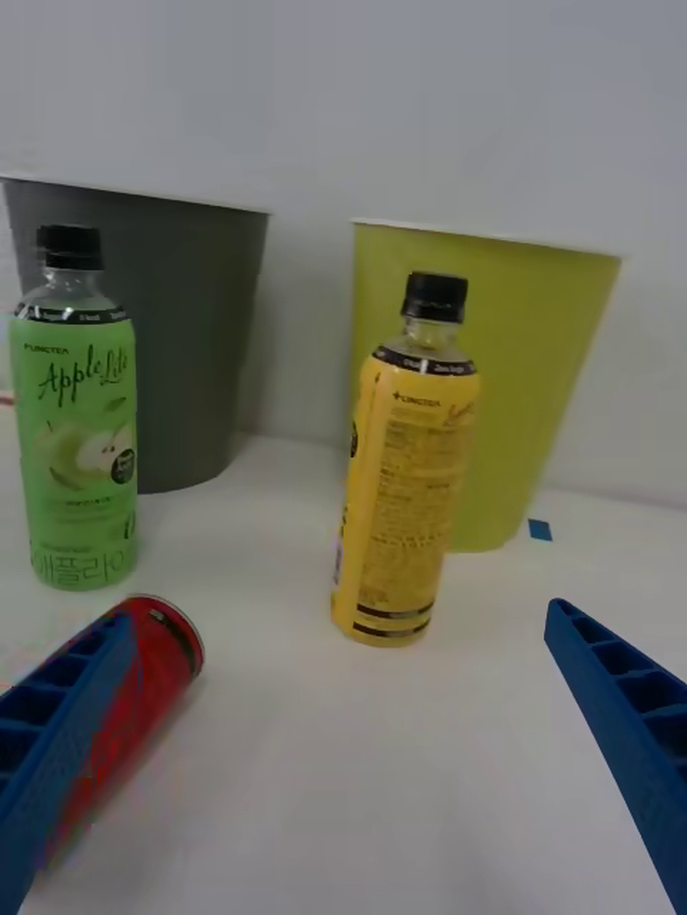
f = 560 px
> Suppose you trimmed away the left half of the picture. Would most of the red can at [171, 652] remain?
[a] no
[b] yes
[a]
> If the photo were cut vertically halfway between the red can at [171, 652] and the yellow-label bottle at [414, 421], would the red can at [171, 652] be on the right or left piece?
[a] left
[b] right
[a]
